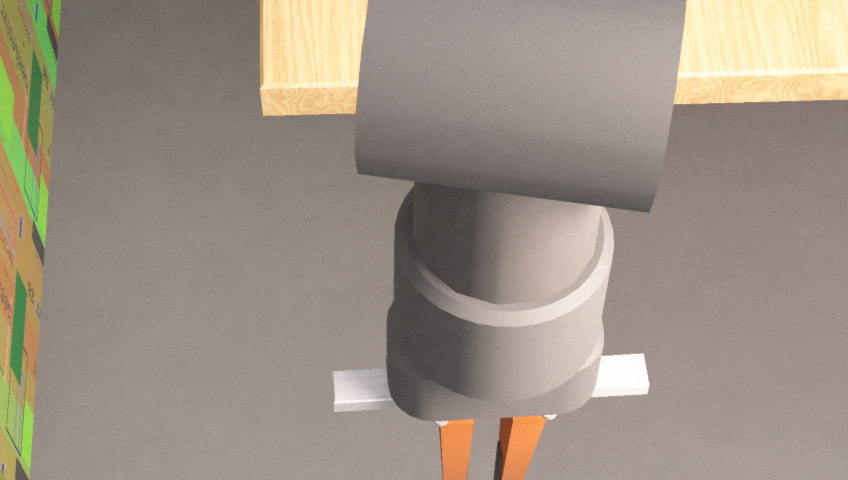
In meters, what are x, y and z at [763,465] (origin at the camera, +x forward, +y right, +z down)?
(1.471, 0.286, 0.190)

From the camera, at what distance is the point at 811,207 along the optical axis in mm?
1590

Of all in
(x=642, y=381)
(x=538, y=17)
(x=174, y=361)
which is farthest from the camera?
(x=174, y=361)

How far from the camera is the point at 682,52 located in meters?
0.919

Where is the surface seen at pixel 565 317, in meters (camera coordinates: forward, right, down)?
(0.479, 0.039, 0.021)

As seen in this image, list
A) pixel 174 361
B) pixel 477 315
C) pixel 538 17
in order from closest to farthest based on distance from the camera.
pixel 538 17 < pixel 477 315 < pixel 174 361

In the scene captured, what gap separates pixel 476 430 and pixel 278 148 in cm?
33.0

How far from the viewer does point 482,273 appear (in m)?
0.466

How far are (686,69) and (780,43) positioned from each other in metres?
0.054

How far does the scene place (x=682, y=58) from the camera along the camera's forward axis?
0.917m

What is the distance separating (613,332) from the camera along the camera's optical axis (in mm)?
1527

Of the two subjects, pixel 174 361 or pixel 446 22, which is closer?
pixel 446 22

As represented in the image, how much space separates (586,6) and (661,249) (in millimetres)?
1180

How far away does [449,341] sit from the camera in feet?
1.598

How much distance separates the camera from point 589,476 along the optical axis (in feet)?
4.804

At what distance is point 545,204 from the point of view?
44.1 centimetres

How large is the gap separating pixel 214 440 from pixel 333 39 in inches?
24.90

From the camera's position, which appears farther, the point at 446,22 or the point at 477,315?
the point at 477,315

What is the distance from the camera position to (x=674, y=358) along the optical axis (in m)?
1.517

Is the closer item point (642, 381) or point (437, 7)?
point (437, 7)

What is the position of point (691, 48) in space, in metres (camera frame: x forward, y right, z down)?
(0.920, 0.141, -0.101)

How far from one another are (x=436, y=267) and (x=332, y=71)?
44.6cm
